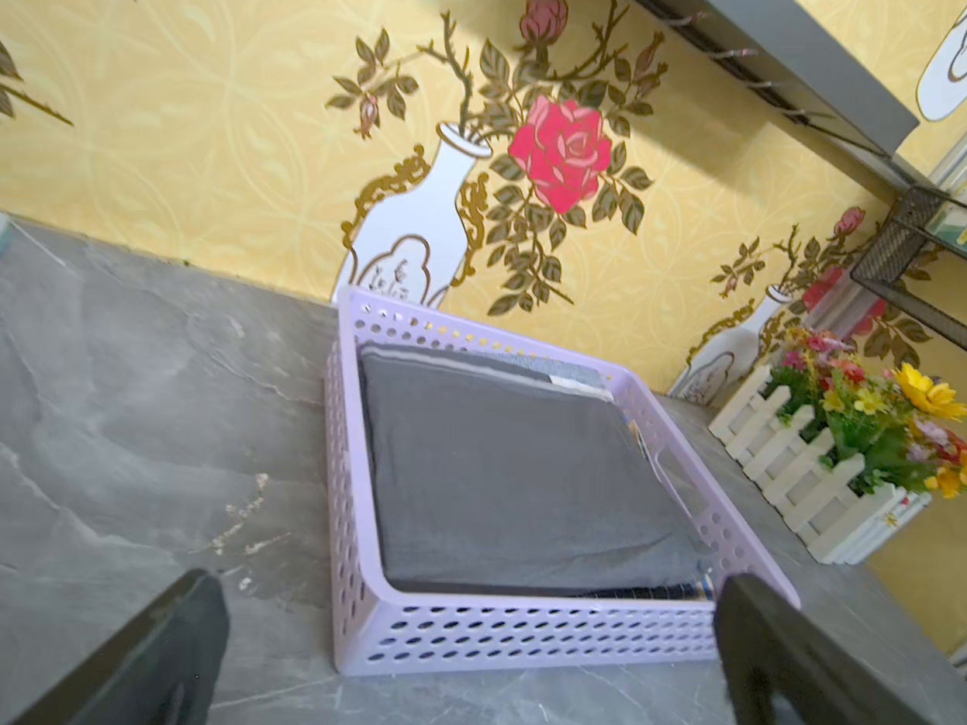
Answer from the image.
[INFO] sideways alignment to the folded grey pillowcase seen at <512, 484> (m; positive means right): 0.036
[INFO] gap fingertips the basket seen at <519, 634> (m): 0.236
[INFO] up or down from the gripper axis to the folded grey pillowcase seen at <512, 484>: down
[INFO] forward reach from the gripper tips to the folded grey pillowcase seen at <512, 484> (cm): 21.9
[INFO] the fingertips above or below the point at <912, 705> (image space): above
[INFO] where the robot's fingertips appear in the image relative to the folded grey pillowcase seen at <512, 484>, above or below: below
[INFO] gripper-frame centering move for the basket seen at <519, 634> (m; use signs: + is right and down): (0.032, 0.200)
